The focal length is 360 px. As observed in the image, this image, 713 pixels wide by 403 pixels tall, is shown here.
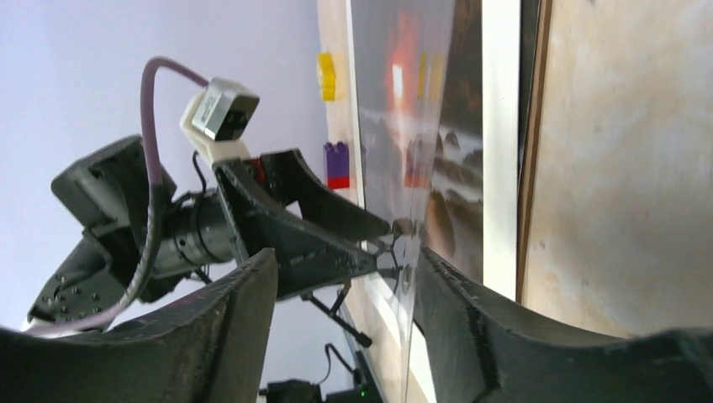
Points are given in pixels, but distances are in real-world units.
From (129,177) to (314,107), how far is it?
48.4cm

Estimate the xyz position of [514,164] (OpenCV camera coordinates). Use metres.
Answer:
(0.064, -0.016, 0.147)

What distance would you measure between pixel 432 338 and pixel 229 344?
0.204 feet

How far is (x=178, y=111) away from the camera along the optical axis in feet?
2.183

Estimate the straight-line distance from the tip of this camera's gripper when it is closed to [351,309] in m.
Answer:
0.516

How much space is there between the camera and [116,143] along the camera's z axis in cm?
27.5

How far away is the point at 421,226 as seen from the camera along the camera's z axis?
256 millimetres

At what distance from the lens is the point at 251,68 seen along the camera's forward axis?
0.679 meters

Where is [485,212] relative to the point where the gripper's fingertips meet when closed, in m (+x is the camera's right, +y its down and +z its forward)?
(0.065, -0.016, 0.023)

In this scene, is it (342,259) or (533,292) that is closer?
(533,292)

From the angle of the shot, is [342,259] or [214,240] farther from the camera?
[214,240]

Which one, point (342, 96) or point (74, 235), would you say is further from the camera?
point (74, 235)

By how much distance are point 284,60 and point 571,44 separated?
0.647m

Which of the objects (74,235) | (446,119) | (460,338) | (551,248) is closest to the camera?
(460,338)

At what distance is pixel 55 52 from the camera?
0.609m

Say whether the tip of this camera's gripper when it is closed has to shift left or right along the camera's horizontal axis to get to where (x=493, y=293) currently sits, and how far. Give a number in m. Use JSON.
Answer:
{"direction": "right", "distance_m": 0.041}

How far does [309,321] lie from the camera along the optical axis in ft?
2.606

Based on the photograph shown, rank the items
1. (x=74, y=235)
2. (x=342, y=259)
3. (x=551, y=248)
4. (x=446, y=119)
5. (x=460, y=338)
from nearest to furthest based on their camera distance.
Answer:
(x=460, y=338) → (x=551, y=248) → (x=446, y=119) → (x=342, y=259) → (x=74, y=235)

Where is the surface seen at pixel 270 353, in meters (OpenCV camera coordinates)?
(-0.188, 0.324, 0.787)

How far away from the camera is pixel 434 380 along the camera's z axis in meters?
0.115

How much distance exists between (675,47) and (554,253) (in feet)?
0.243

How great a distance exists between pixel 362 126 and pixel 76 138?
0.560 m

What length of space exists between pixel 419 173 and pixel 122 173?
218mm

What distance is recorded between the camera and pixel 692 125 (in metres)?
0.085

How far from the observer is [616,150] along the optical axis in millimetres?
105

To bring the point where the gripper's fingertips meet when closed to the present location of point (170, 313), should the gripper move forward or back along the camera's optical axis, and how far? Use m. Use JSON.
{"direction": "back", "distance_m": 0.067}

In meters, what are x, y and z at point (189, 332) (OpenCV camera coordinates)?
(-0.032, 0.024, 0.068)
